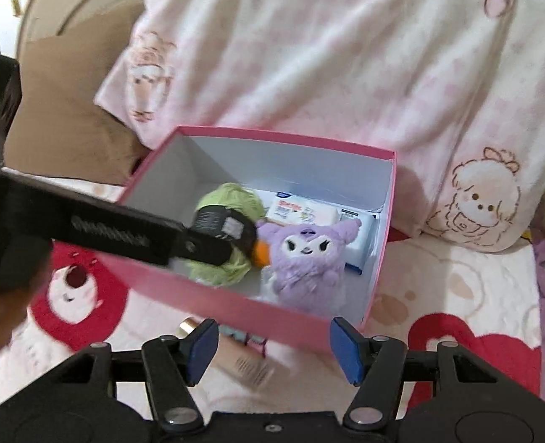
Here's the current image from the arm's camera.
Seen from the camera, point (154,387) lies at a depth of 6.2 cm.
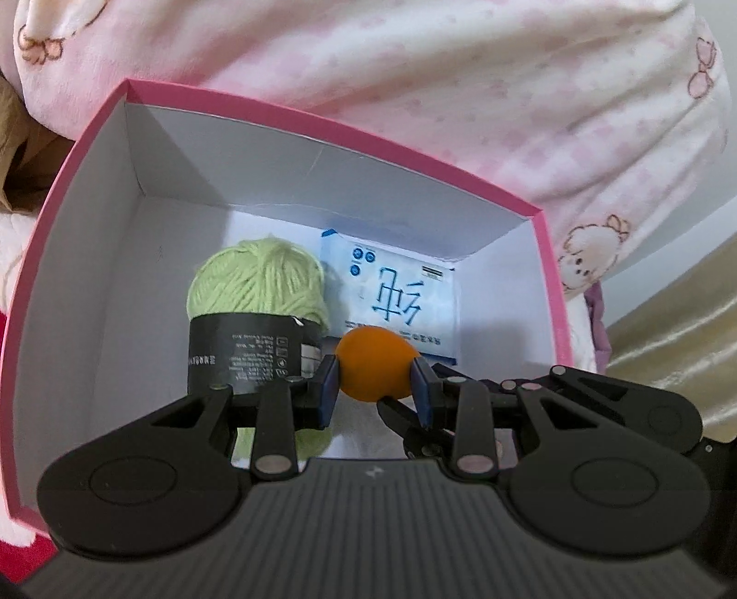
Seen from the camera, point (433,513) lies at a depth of 4.8 cm.
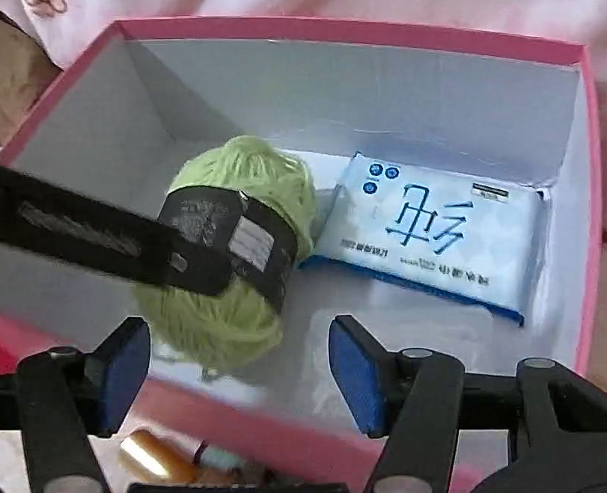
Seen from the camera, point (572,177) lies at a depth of 25.2 cm.
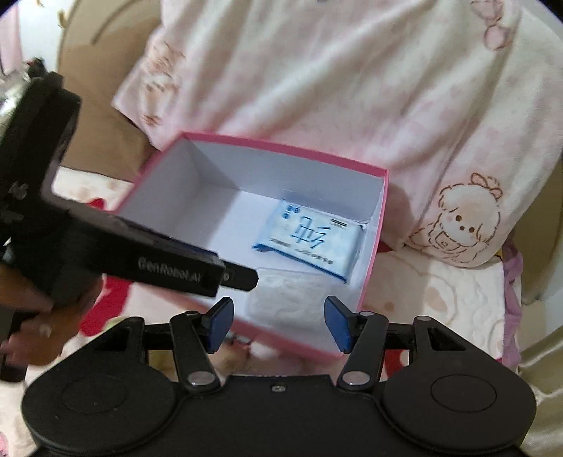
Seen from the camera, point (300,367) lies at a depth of 26.8 cm.
